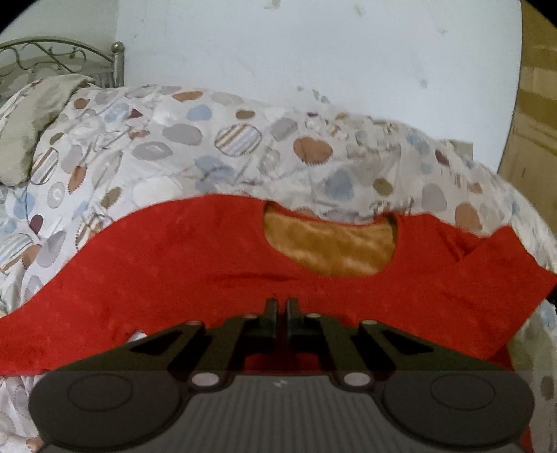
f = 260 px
how much deeper in the frame is point (494,177) than the pale quilt at (181,139)
Use cm. Round it.
Roughly 13 cm farther from the camera.

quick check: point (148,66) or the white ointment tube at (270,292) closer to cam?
This image doesn't seem to have a white ointment tube in it.

Can you see a small red garment? Answer yes or no.
Yes

So how far away from us is point (155,110) in this picture in cm? Round it.
About 43 cm from the camera.

From point (195,304), how far is point (472,337) in cm? Round it.
Around 27 cm.

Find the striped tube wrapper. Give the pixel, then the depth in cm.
I can't answer that: there isn't a striped tube wrapper in the photo.

